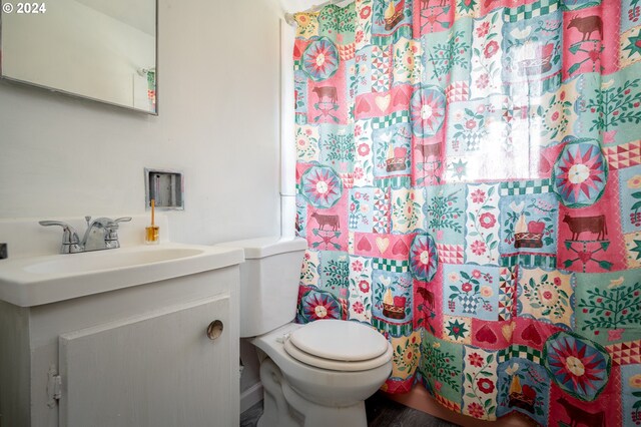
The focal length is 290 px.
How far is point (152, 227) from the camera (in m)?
1.028
